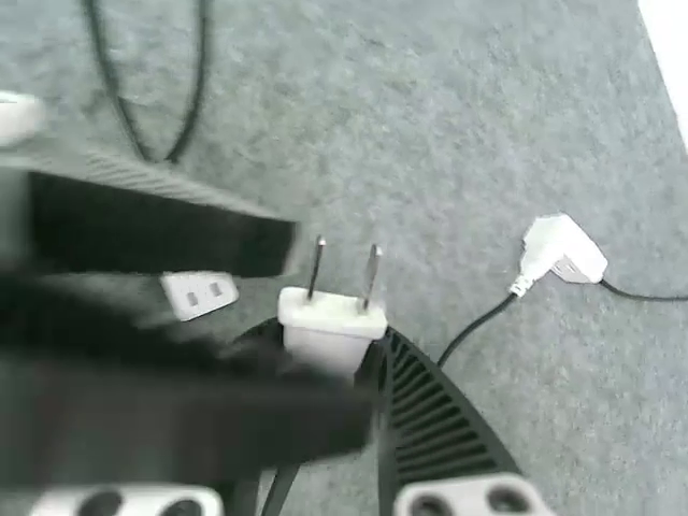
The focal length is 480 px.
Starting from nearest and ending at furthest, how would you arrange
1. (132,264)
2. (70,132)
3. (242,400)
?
(242,400)
(132,264)
(70,132)

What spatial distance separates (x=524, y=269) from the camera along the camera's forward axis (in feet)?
1.025

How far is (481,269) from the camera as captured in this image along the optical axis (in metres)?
0.318

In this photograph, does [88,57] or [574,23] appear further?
[574,23]

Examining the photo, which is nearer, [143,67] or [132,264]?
[132,264]

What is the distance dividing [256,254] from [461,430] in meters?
0.058

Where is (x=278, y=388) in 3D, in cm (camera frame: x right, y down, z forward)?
(-1.0, 1.8, 6.7)

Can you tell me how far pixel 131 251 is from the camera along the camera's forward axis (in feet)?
0.348

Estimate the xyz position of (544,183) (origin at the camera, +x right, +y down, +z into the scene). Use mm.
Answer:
(131, -52, 335)

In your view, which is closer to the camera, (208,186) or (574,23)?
(208,186)

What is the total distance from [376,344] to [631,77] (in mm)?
352

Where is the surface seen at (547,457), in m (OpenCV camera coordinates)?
(0.134, 0.138, 0.338)

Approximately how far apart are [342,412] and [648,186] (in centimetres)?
38.2

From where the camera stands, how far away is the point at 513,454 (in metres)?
0.328

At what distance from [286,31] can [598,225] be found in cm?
25.1

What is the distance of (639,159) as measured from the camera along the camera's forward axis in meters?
0.365

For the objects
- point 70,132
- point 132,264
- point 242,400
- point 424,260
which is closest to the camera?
point 242,400

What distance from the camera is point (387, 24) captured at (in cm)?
29.3

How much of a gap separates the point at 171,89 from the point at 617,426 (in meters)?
0.374

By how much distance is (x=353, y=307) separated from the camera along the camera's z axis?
11.9 centimetres

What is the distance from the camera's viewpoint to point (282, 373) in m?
0.069

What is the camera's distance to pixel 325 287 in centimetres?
28.0

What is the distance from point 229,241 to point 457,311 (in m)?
0.227
